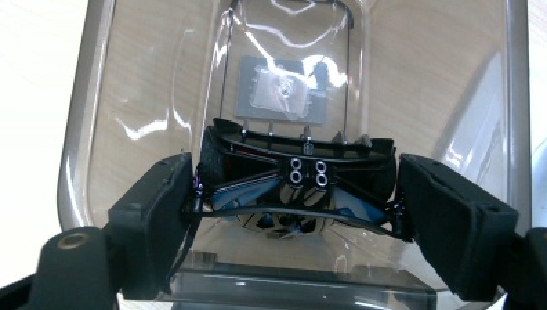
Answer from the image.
Point (166, 53) is at a depth of 24 cm.
A straight line from point (275, 103) to point (33, 112) would be 19 cm long.
From the viewpoint of this photo, point (54, 244) is 6 cm away.
distance from point (377, 10) to point (166, 53) is roughly 18 cm
